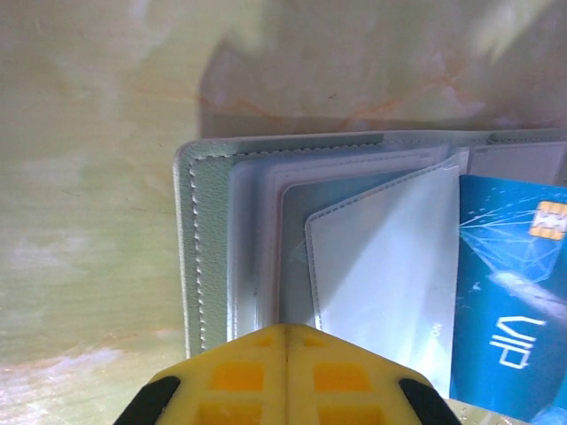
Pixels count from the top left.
> Check: the card holder located at (190, 266) lies to the left of the end effector? Return a boolean.
true
> Before grasping, in my camera's picture, do I need to go up or down to point straight at the card holder located at (190, 266)? Tell me briefly.
In the picture, up.
